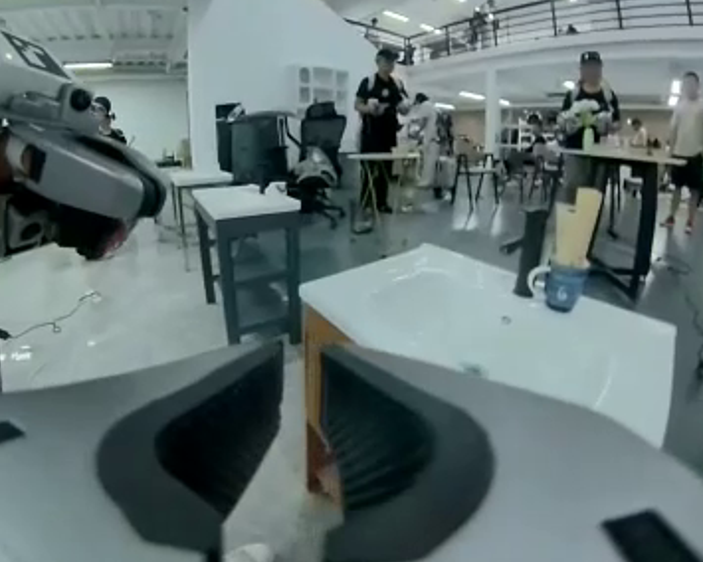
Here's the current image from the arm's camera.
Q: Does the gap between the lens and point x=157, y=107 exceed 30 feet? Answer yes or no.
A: No.
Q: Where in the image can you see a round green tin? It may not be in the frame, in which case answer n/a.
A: n/a
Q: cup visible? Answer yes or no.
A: Yes.
